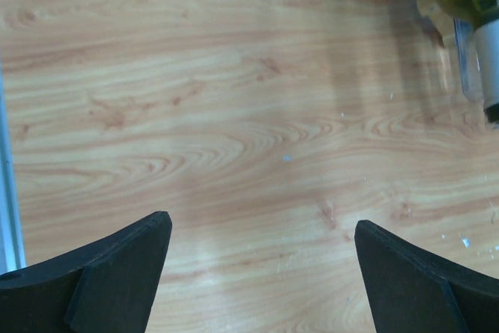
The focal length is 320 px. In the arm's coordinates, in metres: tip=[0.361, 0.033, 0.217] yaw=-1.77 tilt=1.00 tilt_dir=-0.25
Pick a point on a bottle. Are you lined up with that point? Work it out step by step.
Bottle: pixel (496, 18)
Spot straight below the gripper: (249, 220)
Error right in the picture: about 0.163 m
Error up in the picture: about 0.140 m
Picture right, in the arm's axes = (cos(yaw), sin(yaw)) = (cos(-1.77), sin(-1.77)) = (-0.198, -0.980)
Picture up, in the arm's axes = (-sin(yaw), cos(yaw)) = (0.980, -0.198)
Move = error right * picture right + error up * picture up = 0.163 * (-0.198, -0.980) + 0.140 * (0.980, -0.198) = (0.105, -0.187) m
Target = tip + move = (0.361, 0.033) + (0.105, -0.187) = (0.466, -0.154) m
Distance to move = sqrt(0.105^2 + (-0.187)^2) = 0.214 m
Lined up (within 0.02 m)? 0.214 >= 0.02, so no
